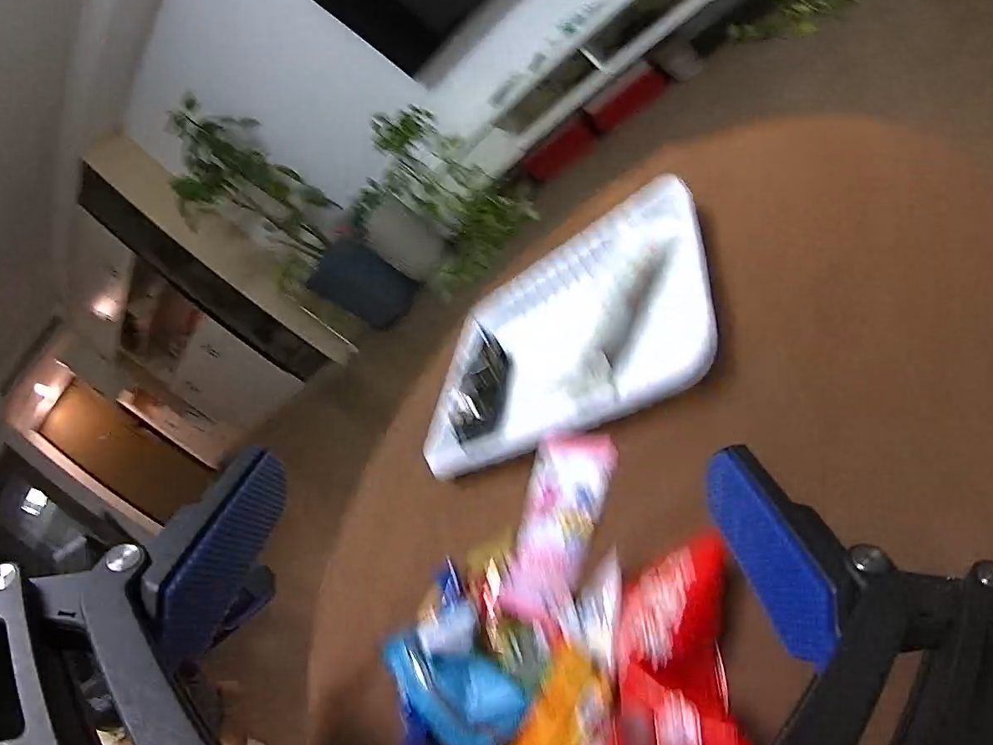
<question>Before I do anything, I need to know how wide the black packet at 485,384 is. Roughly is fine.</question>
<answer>Approx. 5cm</answer>
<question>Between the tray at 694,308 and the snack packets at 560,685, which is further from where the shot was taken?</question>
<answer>The tray</answer>
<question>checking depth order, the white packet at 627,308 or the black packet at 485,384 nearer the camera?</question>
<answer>The white packet</answer>
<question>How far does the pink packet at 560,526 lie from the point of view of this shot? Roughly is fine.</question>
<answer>Approx. 29cm</answer>
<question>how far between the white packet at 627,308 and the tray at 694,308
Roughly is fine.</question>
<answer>Approx. 8cm</answer>
